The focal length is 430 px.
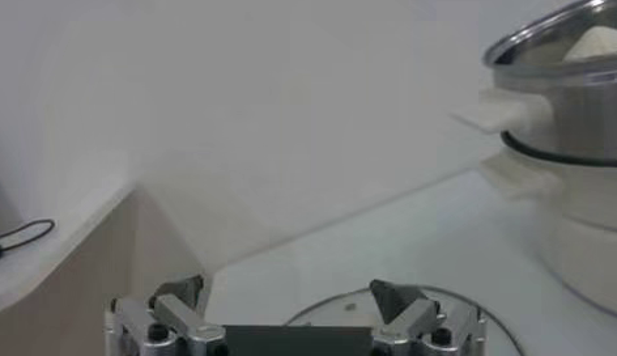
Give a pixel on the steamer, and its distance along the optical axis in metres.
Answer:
[596,93], 0.289 metres

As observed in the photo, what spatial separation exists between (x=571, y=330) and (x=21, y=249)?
58.8 centimetres

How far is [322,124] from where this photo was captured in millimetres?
677

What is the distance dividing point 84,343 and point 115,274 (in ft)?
0.545

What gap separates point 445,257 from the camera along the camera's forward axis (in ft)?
1.743

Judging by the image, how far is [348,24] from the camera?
0.635 metres

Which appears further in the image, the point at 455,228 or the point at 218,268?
the point at 218,268

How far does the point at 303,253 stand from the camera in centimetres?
67.0

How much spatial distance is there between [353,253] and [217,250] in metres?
0.249

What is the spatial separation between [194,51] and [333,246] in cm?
36.0

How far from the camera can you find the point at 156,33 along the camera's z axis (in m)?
0.621

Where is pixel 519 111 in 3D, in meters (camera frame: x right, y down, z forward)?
(0.153, -0.048, 0.326)

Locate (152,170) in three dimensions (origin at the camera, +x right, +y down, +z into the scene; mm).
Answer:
(-256, -12, 684)

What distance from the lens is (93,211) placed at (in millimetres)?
558

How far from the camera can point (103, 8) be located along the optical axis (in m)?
0.606

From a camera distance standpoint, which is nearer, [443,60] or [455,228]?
[455,228]

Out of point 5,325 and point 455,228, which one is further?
point 5,325

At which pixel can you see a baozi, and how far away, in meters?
(607, 42), 0.412 meters

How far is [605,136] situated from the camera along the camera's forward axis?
0.300m
